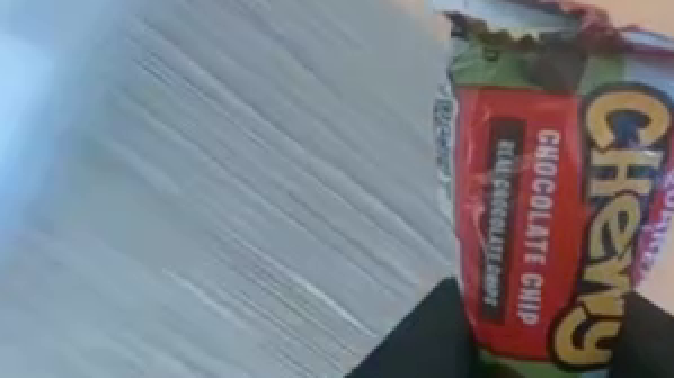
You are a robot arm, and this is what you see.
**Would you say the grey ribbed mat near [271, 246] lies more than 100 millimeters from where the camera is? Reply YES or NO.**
YES

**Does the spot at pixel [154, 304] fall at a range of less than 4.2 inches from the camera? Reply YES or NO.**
NO

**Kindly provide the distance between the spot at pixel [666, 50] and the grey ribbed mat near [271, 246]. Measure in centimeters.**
13.1 centimeters

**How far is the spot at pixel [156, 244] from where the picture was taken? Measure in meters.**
0.198 meters

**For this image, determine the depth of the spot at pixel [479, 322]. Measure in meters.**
0.086 meters

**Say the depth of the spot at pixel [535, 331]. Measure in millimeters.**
83 millimeters

